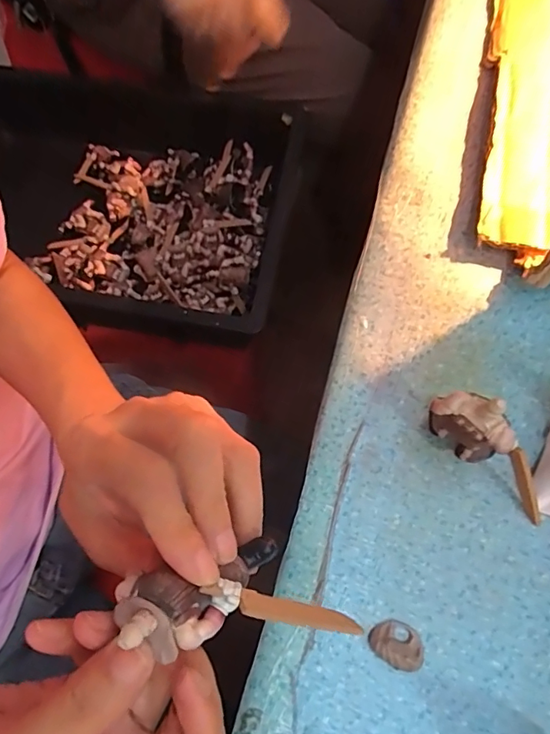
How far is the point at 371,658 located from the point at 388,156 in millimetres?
289

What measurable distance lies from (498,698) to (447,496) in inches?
3.58

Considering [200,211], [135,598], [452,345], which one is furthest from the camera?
[200,211]

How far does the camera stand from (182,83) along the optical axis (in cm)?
68.2

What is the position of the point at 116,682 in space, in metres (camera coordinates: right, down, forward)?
(-0.048, 0.095, 0.139)

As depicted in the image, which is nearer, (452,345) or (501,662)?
(501,662)

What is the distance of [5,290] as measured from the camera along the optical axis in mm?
333

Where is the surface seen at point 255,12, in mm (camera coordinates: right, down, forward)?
(-20, -332, 516)

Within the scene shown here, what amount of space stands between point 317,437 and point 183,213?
0.489 metres

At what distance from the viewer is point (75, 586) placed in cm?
41.8

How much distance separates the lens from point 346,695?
211mm

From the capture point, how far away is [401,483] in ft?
0.817

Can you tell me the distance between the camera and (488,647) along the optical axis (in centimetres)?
22.0

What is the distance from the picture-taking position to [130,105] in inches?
28.30

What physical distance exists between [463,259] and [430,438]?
111mm

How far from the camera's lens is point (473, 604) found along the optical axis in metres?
0.227

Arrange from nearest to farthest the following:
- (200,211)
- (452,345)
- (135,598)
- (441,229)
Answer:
(135,598) < (452,345) < (441,229) < (200,211)

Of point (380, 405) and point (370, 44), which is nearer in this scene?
point (380, 405)

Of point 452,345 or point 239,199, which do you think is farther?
point 239,199

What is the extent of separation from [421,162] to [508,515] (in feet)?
0.709

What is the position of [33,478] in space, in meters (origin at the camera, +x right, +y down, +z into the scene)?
(-0.210, 0.098, 0.417)

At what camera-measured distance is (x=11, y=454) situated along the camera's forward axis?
40.0cm

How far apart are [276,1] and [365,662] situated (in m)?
0.573
